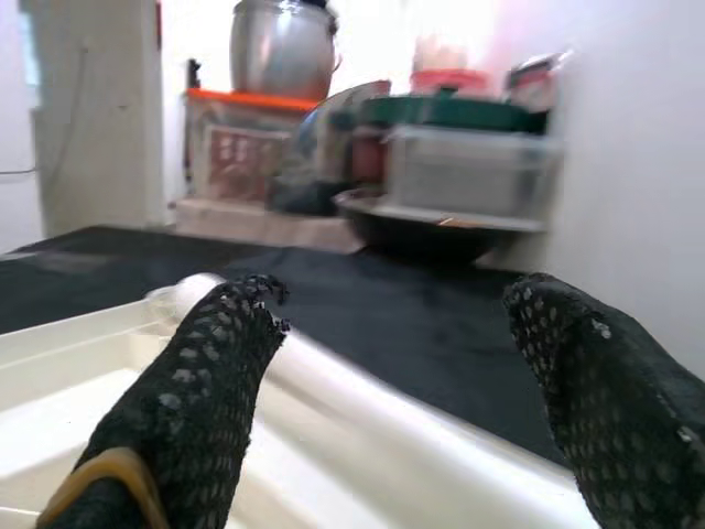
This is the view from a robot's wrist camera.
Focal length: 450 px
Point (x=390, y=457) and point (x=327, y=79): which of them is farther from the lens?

point (x=327, y=79)

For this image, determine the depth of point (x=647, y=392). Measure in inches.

approx. 2.4 inches

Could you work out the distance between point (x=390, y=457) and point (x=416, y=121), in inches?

approx. 24.7 inches

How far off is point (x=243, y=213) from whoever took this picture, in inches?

approx. 43.3 inches

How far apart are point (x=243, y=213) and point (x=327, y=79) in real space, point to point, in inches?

approx. 16.9 inches

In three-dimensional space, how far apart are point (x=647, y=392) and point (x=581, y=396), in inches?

approx. 0.5 inches

